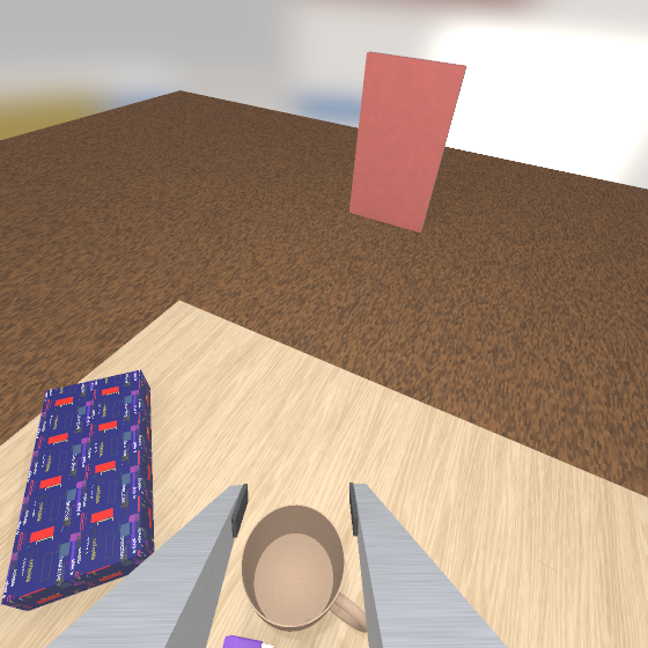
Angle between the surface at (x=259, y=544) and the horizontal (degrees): 85°
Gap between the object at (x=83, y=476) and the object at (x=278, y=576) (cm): 11 cm
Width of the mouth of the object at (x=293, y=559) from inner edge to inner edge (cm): 10 cm
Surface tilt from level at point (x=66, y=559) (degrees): 0°
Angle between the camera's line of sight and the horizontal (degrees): 45°
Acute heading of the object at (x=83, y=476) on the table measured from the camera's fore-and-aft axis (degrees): 23°
